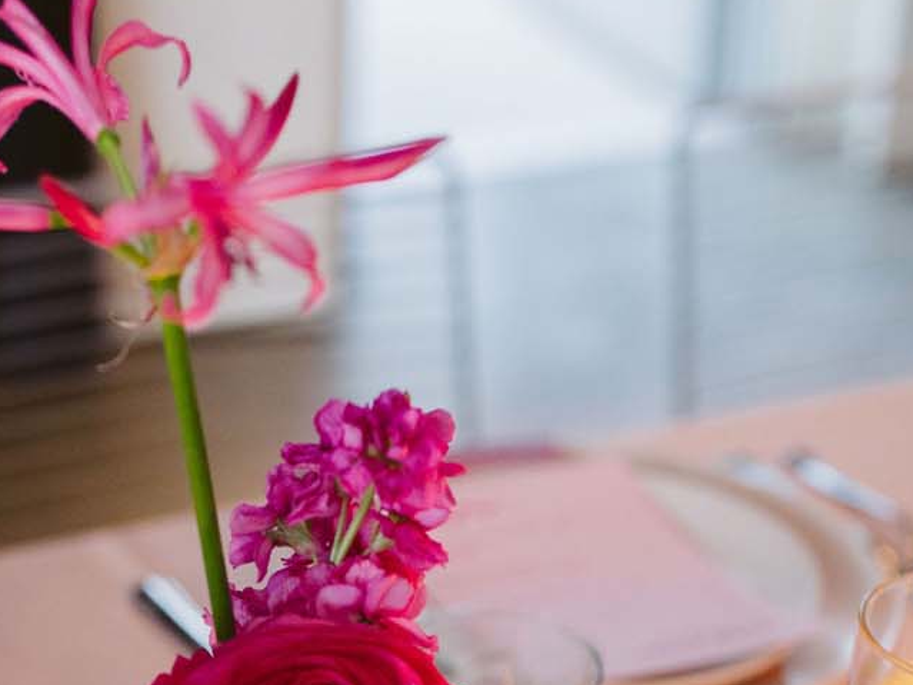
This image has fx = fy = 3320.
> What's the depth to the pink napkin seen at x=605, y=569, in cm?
127.4
